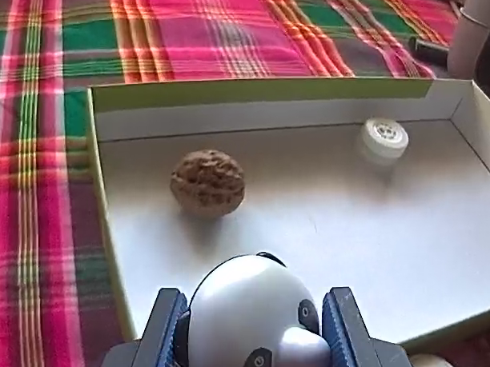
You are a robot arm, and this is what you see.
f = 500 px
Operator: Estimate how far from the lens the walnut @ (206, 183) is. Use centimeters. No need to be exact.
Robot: roughly 20 centimeters
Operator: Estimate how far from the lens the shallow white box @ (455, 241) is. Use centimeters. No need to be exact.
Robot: roughly 25 centimeters
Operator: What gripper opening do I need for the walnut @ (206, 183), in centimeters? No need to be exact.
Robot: roughly 3 centimeters
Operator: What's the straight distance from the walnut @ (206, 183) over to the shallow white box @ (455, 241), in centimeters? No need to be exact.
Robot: roughly 14 centimeters
